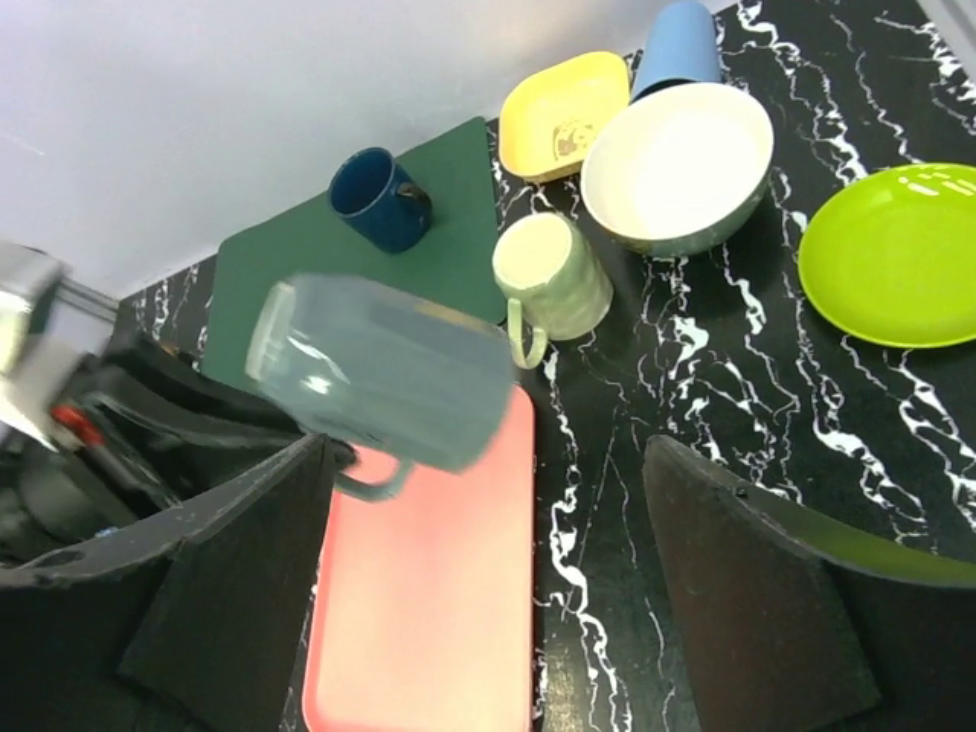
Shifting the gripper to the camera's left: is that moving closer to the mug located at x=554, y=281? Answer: No
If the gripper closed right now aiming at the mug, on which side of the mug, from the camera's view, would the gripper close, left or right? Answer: Left
